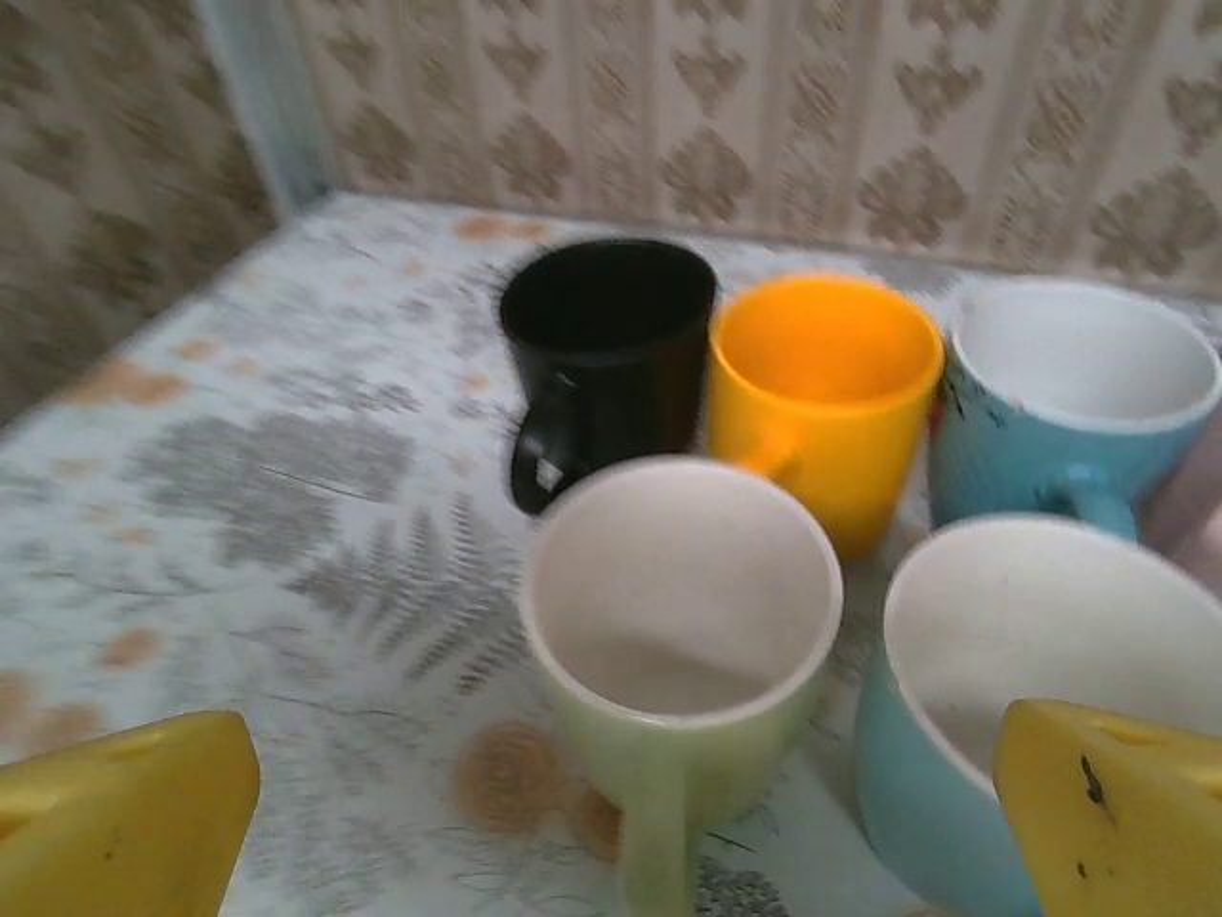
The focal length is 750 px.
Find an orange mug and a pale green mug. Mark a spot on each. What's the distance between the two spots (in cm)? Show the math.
Orange mug: pixel (825, 362), depth ~ 30.3 cm
Pale green mug: pixel (680, 597), depth ~ 24.6 cm
Offset across the image ~ 10.6 cm
Depth offset = 30.3 - 24.6 = 5.7 cm
Total distance = sqrt(offset across the image**2 + depth offset**2) = sqrt(10.6**2 + 5.7**2) = 12.0 cm
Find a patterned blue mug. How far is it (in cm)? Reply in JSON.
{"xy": [1079, 386], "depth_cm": 27.4}
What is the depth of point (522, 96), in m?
0.544
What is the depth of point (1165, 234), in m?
0.450
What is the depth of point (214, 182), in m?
0.585
